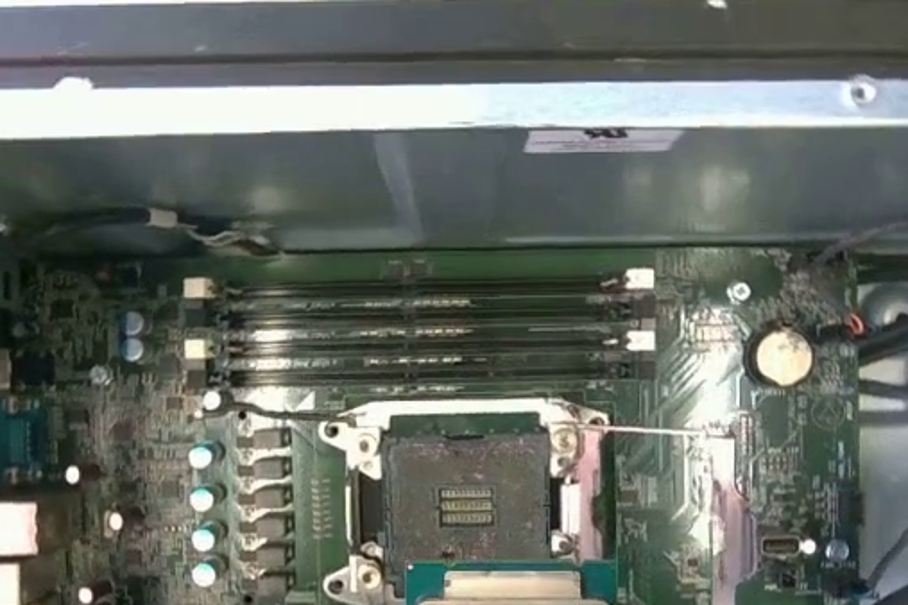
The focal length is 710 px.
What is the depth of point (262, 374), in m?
0.251
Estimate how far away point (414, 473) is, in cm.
25.2
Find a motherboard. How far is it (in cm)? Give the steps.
Position in the image: (269, 434)
Endpoints: (74, 519), (856, 499)
Size in pixels = √((856 - 74)² + (519 - 499)²) = 782 px
True size ≈ 28.1 cm
Depth = focal length · true size / size in pixels = 710 · 28.1 / 782 = 25.5 cm
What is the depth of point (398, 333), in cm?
25.2
